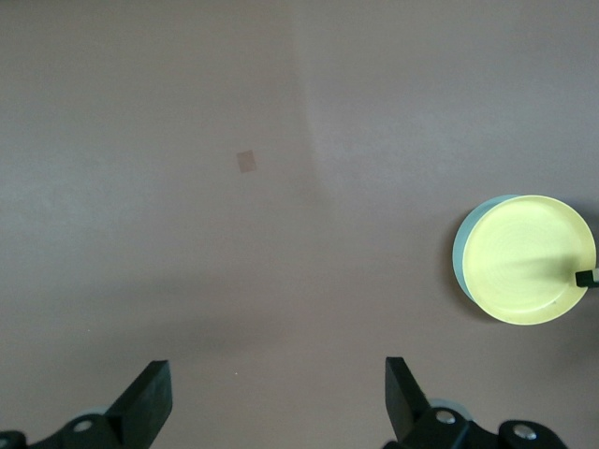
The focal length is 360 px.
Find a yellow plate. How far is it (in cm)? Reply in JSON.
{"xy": [527, 247], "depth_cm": 53.5}
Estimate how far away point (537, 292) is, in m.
0.539
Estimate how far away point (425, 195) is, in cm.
53.9
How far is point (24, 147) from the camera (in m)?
0.517
